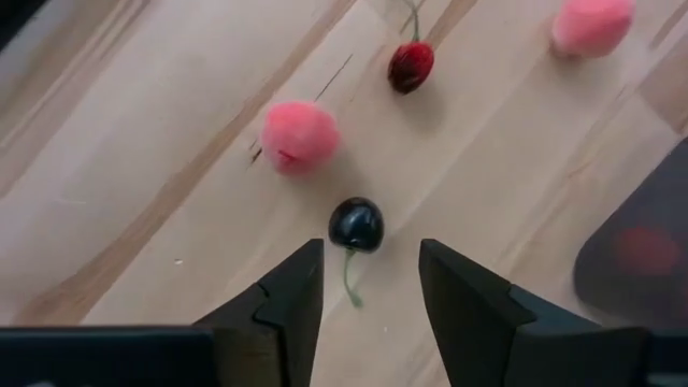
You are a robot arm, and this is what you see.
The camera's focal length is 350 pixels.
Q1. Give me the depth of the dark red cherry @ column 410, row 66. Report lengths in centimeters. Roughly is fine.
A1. The camera is 15 cm from the dark red cherry @ column 410, row 66.

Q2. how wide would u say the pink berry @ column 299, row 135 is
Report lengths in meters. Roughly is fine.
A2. Maybe 0.03 m.

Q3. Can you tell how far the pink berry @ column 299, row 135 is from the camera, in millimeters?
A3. It's roughly 136 mm from the lens.

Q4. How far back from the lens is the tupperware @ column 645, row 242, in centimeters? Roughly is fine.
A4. Estimated at 17 cm.

